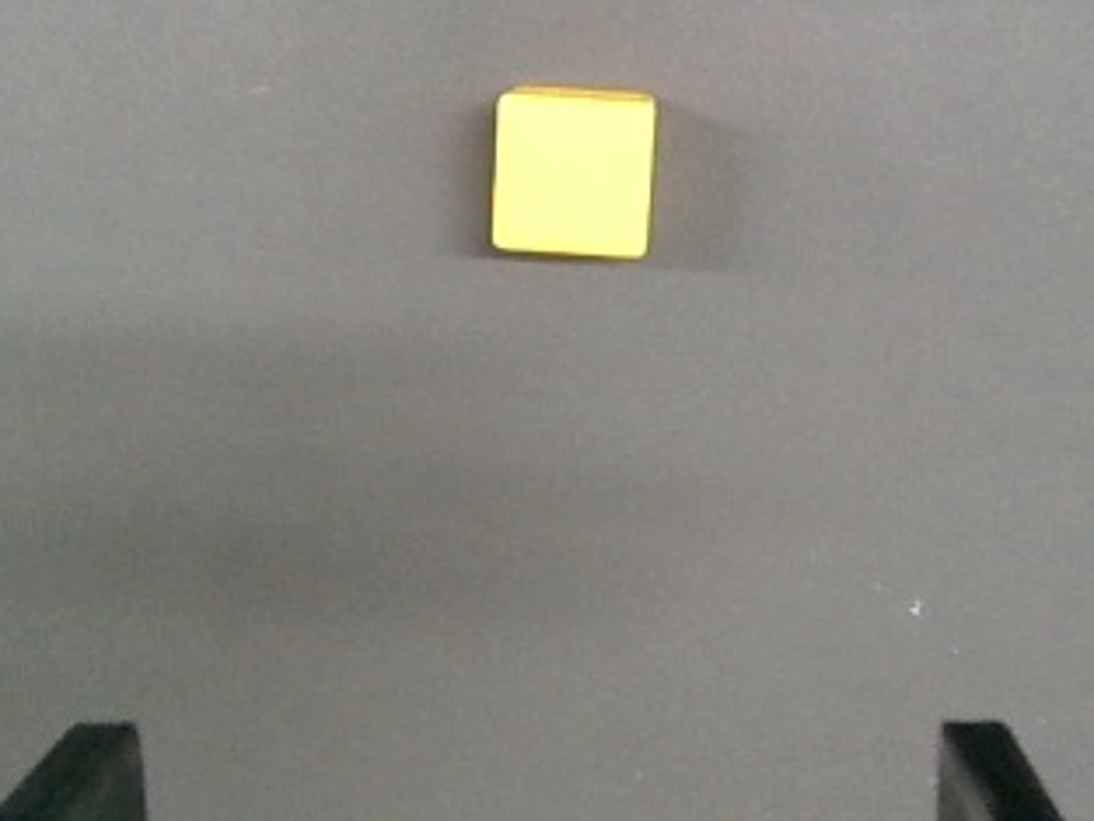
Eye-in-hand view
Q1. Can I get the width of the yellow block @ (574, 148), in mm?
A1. 50

